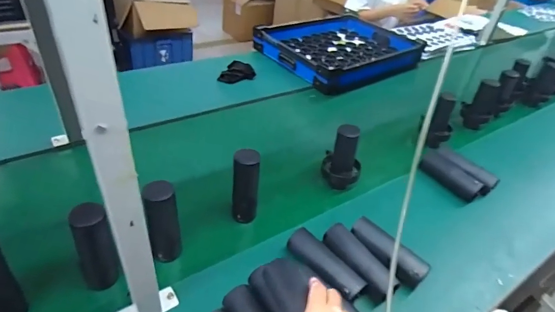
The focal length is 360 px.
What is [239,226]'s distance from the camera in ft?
2.64

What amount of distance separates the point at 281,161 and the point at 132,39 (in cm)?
185.2

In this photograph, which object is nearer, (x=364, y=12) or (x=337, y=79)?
(x=337, y=79)

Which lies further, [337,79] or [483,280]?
[337,79]

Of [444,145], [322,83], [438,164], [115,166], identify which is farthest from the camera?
[322,83]

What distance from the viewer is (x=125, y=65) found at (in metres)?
2.24

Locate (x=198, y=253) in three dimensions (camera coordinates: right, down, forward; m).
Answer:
(-0.166, 0.206, 0.755)

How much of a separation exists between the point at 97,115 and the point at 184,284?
411 mm

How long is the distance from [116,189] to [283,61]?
107.0 cm

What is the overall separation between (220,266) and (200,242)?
9.1 cm

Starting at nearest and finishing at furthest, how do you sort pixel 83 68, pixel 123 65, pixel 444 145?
pixel 83 68 → pixel 444 145 → pixel 123 65

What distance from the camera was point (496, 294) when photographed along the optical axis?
71.3 cm

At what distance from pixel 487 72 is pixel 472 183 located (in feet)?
4.84

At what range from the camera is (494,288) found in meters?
0.73

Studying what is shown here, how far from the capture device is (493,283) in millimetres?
743

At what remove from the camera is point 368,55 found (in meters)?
1.58

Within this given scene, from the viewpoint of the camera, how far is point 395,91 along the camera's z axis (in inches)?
52.01

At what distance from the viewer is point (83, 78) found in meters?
0.32

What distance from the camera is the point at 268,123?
1.17 metres

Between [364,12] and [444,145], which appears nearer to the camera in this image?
[444,145]

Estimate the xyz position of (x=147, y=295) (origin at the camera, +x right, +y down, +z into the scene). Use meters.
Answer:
(-0.204, 0.219, 0.562)

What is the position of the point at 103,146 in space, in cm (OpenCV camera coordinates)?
(-17.5, -1.0, 36.2)

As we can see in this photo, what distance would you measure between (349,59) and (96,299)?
127.7 cm
